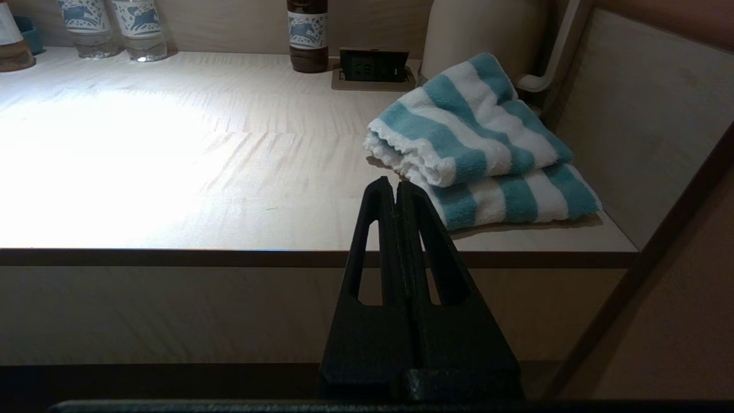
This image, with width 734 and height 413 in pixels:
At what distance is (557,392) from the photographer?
17.42 inches

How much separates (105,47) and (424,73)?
0.566 meters

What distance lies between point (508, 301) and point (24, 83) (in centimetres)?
71.6

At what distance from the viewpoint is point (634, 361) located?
0.342 m

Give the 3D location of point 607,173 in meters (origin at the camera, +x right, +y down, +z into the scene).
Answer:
(0.230, -0.034, 0.349)

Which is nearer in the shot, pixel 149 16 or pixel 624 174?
pixel 624 174

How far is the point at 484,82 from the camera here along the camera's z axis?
14.87 inches

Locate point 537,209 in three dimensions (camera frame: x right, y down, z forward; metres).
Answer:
(0.149, 0.000, 0.323)

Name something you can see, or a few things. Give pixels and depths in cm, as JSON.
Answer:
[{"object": "folded cloth", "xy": [475, 144], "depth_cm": 31.7}]

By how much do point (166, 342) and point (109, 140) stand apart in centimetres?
23.7

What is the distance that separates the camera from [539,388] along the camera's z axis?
0.446m

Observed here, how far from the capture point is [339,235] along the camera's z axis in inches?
12.13

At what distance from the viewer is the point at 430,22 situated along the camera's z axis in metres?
0.468

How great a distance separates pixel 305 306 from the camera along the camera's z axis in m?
0.330

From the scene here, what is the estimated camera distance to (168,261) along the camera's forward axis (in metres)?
0.293

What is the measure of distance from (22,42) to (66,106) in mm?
217

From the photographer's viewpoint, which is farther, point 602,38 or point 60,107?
point 60,107
